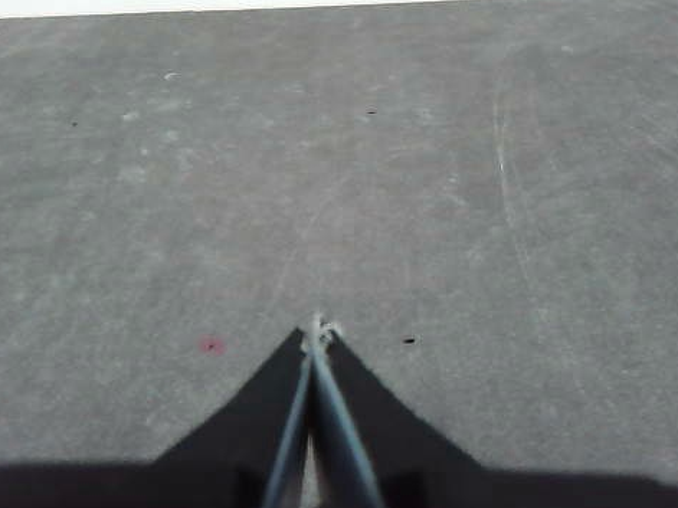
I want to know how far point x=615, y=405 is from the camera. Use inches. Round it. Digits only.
11
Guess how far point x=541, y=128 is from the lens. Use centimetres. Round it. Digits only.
46
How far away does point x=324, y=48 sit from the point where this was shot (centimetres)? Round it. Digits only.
61
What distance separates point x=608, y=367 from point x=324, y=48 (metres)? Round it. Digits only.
0.42
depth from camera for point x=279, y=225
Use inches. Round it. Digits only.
15
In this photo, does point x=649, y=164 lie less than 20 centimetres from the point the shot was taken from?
No
